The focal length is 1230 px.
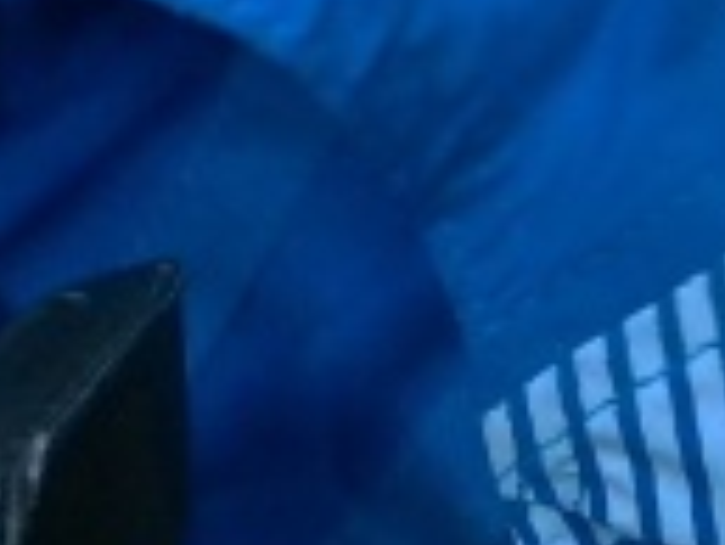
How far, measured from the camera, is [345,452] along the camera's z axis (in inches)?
4.02

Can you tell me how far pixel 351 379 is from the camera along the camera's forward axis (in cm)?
10.4

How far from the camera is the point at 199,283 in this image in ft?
0.359

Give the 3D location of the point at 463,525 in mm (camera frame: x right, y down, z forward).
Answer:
(8, 20, 98)

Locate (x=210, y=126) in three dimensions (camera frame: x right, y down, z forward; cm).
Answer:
(-1.4, -1.4, 11.5)

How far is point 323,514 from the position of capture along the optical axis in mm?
101

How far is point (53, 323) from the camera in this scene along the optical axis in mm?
88

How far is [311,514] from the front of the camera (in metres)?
0.101

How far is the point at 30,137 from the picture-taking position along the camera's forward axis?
11.4cm

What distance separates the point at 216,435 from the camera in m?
0.104

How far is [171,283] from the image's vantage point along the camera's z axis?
0.094 m

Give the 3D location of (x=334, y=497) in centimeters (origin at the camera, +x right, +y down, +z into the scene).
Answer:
(-0.2, 1.9, 10.1)
